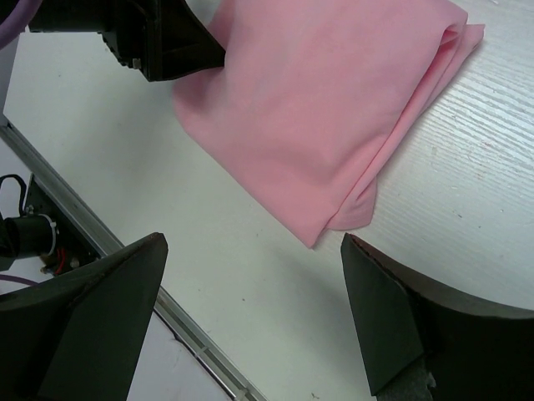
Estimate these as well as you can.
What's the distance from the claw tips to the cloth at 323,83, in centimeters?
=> 17.3 centimeters.
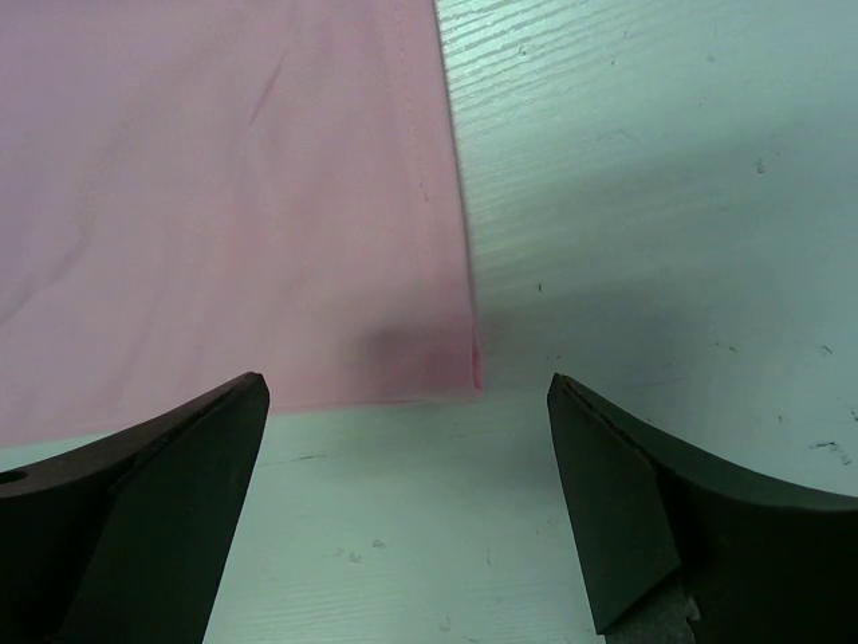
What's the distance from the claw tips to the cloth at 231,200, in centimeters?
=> 10.1 centimeters.
